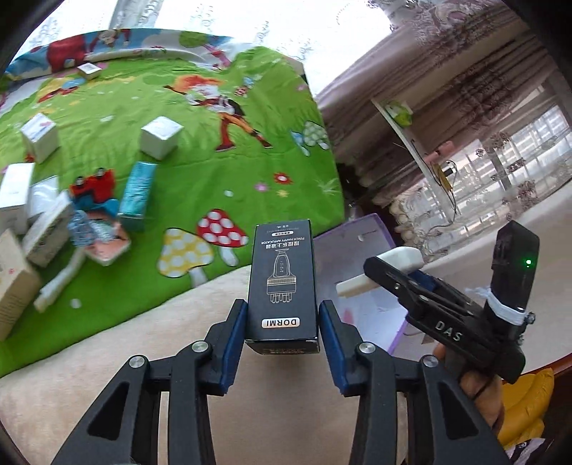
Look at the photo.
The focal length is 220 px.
### Can you tell me whether the beige cushion at (286, 411) or the green cartoon sheet at (215, 172) is closer to the camera?
beige cushion

### Please compute the straight-line distance between the green cartoon sheet at (215, 172) and the black DORMI box at (282, 279). (in m) Leave out the unit.
0.219

### How much distance separates the camera from the purple box at (358, 258) in m? Leave out the unit.
0.543

### How far from the camera would you say the black DORMI box at (282, 279) is in m? Leave out the unit.
0.122

### Please tell me the depth of pixel (299, 145) as seen from the camera. (in m) Leave out the unit.
0.390

### Please tell me the depth of pixel (200, 292) as seen from the camera. (in m) Leave out the unit.
0.198

